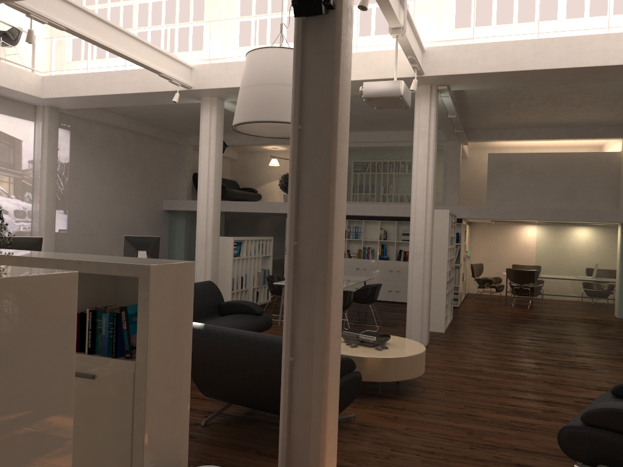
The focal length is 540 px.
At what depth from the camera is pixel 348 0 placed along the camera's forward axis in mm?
4509

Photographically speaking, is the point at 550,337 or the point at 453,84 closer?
the point at 453,84

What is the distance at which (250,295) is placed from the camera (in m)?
13.8

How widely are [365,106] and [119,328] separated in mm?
11084

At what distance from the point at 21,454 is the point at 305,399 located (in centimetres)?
227

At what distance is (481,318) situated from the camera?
1398cm

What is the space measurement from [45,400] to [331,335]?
88.6 inches

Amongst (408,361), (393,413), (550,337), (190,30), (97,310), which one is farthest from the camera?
(190,30)

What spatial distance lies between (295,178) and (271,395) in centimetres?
223

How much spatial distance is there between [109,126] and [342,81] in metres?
13.3

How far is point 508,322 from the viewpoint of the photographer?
534 inches

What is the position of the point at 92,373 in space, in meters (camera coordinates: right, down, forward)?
(-1.48, 0.95, 3.64)

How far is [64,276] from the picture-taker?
111 inches

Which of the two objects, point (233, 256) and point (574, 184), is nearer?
point (233, 256)

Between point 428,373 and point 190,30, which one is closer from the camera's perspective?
point 428,373

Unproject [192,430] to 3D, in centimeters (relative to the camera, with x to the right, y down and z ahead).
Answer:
(-126, 209, 571)

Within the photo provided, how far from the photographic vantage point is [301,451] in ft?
14.5

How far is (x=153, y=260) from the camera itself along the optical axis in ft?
12.8

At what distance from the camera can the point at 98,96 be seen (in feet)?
40.3

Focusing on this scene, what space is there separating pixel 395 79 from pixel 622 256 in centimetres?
1027

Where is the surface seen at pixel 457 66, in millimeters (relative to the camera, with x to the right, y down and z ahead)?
(2553, -2926, 9453)

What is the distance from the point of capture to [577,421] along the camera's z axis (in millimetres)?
4734

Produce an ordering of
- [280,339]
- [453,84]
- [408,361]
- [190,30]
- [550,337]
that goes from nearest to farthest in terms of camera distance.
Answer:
[280,339]
[408,361]
[453,84]
[550,337]
[190,30]
